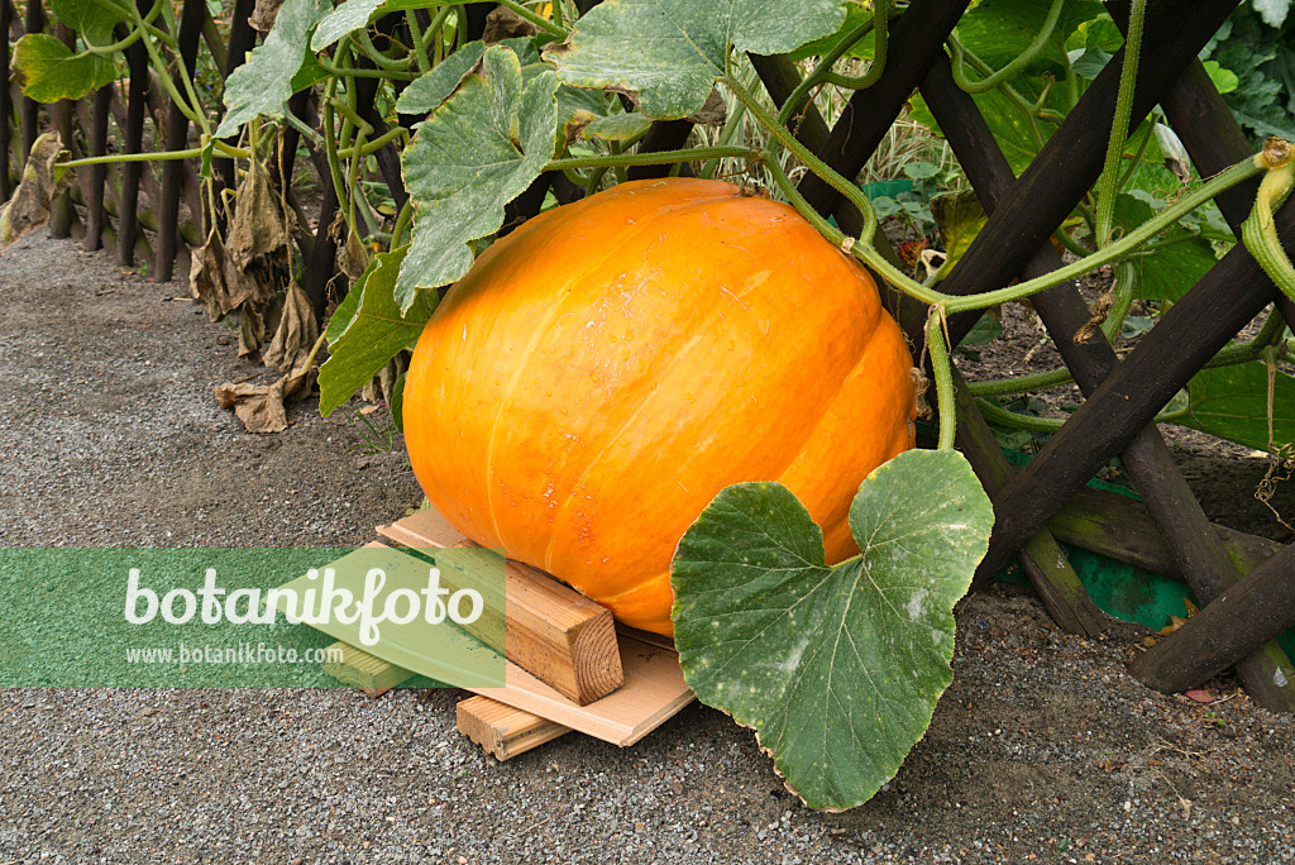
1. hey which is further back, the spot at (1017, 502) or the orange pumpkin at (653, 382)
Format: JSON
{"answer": "spot at (1017, 502)"}
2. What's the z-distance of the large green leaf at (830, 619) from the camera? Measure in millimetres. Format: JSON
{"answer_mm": 1324}
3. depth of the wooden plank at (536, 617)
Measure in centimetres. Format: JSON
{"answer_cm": 150.5}
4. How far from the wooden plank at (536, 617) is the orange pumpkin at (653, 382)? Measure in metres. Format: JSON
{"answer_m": 0.273}
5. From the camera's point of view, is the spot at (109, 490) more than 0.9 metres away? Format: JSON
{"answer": true}
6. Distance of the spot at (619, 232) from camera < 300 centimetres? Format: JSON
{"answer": true}
